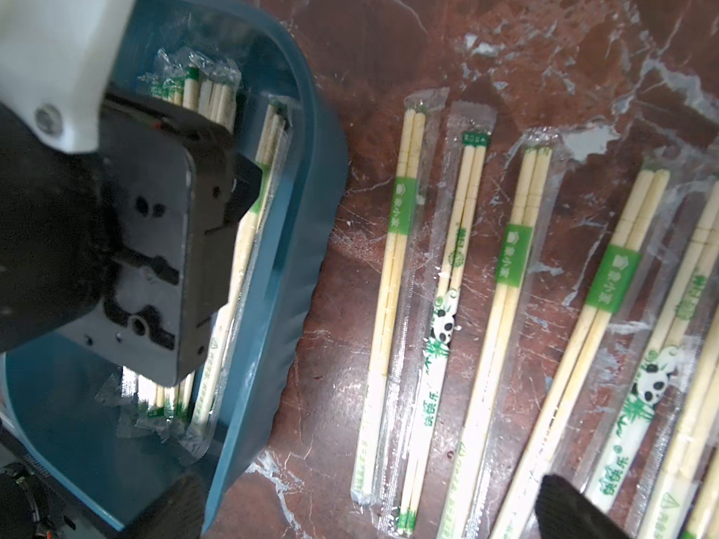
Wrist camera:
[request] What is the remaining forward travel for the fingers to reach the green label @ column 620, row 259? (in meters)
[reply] approximately 0.082 meters
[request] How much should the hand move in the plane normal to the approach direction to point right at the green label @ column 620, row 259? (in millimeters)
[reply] 108 millimeters right, then 27 millimeters up
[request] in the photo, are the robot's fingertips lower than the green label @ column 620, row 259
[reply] yes
